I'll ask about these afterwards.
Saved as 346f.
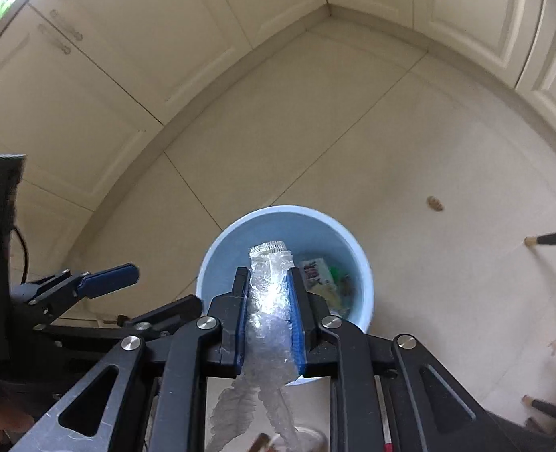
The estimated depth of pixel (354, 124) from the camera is 59.1 centimetres.
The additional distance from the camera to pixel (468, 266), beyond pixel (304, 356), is 33.9 centimetres.
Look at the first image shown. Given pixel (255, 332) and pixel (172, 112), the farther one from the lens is pixel (172, 112).
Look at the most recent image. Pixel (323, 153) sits 59.5 centimetres from the camera.
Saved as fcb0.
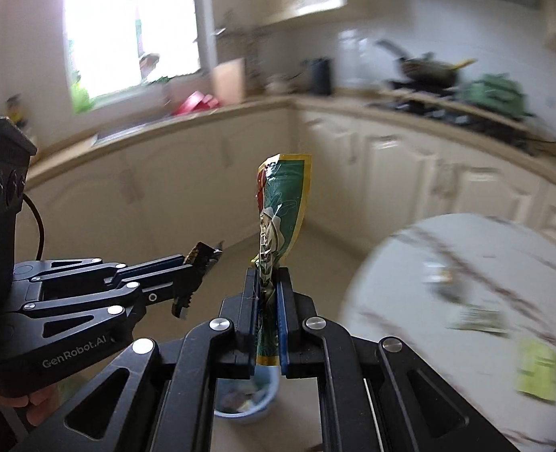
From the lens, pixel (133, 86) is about 113.7 centimetres away.
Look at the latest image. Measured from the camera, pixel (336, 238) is 134.7 centimetres away.
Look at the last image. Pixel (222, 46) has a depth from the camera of 125.4 centimetres.
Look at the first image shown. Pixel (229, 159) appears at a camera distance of 67.9 centimetres.
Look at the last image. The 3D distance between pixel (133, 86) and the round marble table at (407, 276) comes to 161.5 centimetres.
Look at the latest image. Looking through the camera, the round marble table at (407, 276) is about 26.8 centimetres away.
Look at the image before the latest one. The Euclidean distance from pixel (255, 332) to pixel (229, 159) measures 63.9 centimetres.
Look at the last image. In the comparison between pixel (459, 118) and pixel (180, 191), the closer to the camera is pixel (459, 118).
